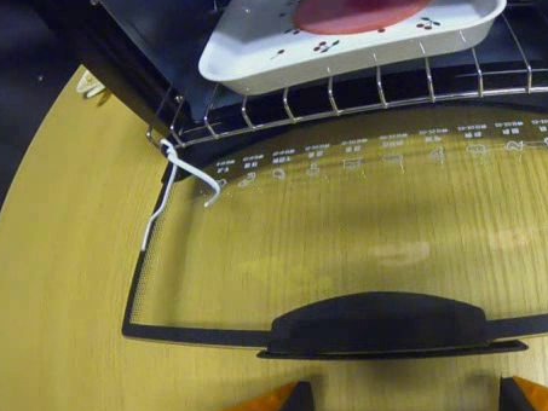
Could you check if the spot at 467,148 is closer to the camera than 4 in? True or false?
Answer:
False
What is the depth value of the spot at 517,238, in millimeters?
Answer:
166 mm.
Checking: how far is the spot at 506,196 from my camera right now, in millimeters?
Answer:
Approximately 179 mm.
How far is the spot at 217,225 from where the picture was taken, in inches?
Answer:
Approximately 10.1 in.
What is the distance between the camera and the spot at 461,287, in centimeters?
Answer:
16.8 cm, roughly.
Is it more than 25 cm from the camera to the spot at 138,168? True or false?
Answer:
True
